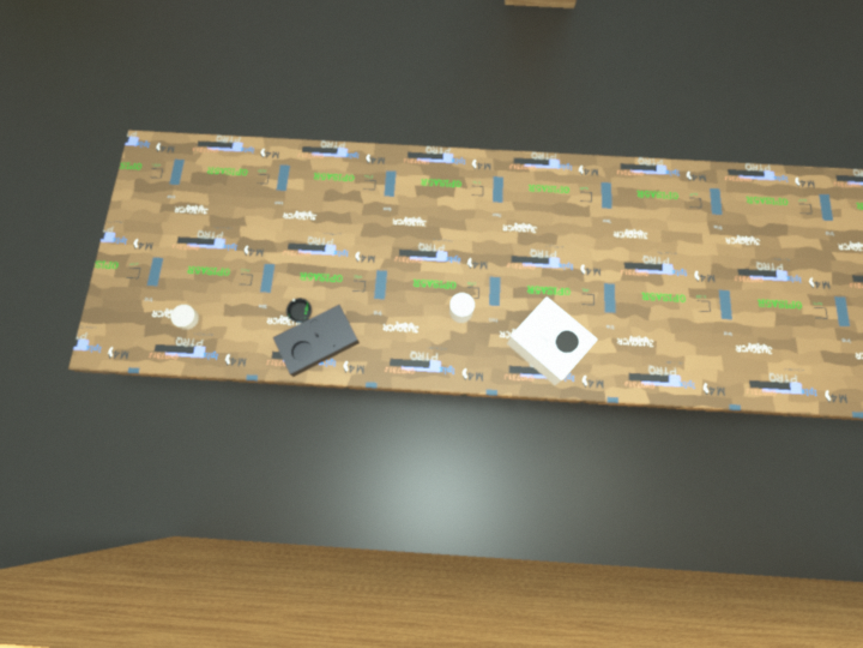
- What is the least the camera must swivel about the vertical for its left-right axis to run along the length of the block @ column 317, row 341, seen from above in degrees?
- 28 degrees
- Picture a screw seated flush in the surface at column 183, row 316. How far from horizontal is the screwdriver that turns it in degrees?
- 89 degrees
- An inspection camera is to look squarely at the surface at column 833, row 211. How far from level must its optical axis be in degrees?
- 90 degrees
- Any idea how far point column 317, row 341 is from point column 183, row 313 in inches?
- 10 inches
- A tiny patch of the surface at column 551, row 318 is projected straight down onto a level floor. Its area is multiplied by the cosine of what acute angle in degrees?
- 0 degrees
